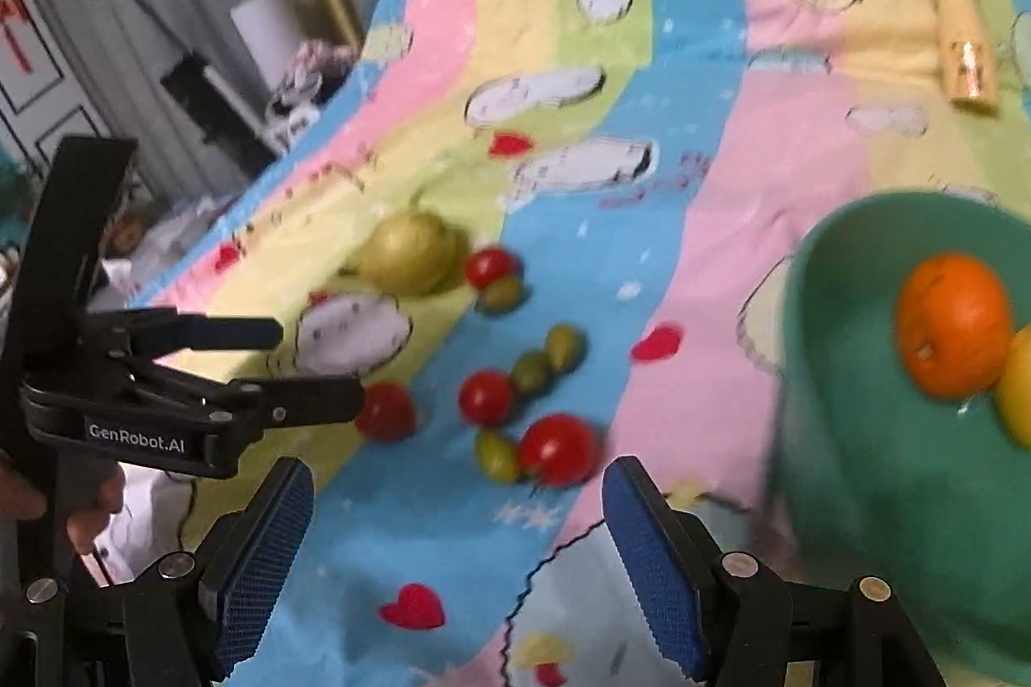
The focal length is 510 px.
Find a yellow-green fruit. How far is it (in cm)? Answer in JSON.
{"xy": [493, 449], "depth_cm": 21.9}
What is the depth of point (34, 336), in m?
0.122
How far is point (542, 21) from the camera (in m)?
0.565
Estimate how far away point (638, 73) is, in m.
0.480
